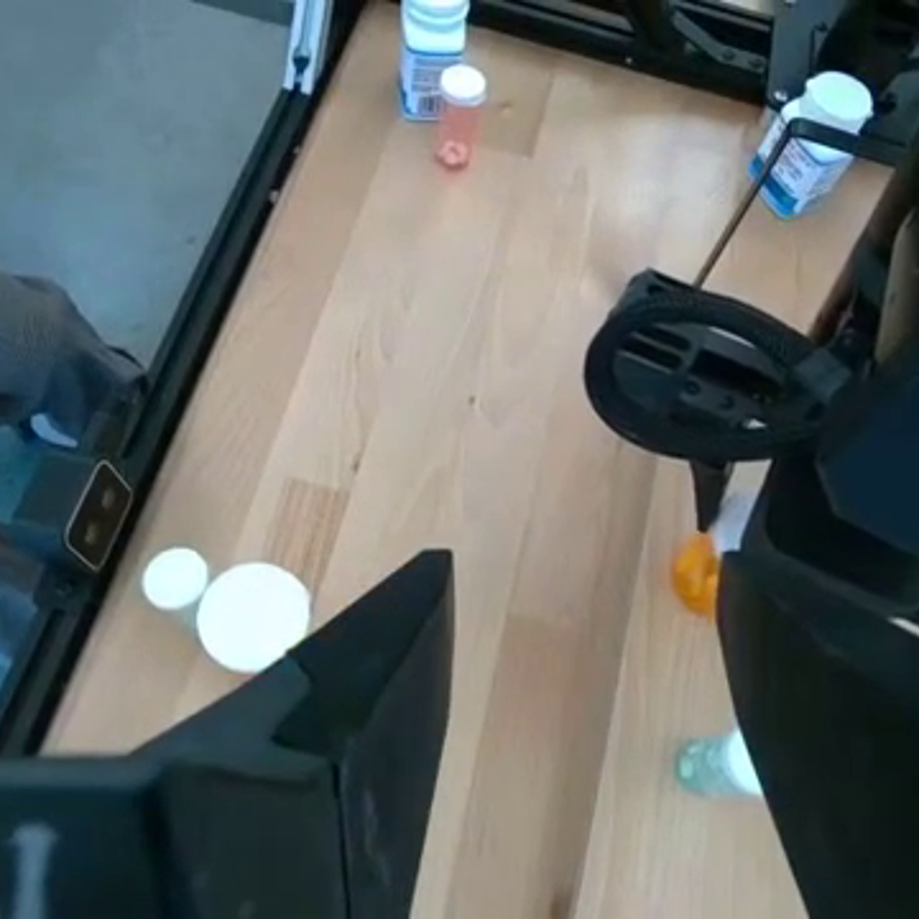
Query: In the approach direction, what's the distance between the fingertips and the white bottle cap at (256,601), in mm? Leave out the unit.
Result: 206
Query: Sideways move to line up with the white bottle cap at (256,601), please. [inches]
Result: left by 4.4
